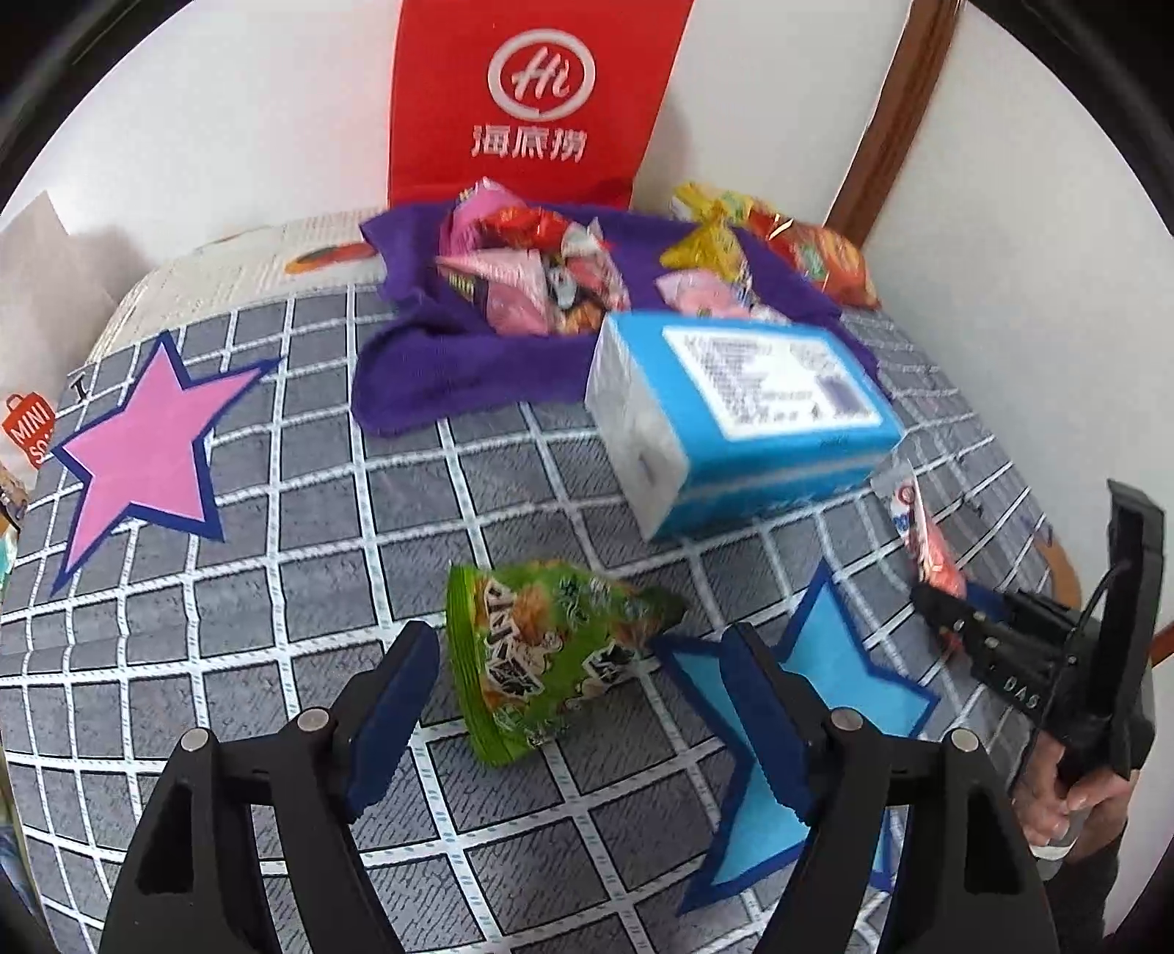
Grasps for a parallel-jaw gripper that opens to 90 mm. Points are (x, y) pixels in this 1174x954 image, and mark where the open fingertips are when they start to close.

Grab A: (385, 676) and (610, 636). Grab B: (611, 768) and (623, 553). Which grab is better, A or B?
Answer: B

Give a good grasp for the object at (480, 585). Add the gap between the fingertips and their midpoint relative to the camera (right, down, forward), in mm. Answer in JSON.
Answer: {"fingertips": [[425, 578], [588, 740]], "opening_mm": 77, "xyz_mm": [-25, 49, 140]}

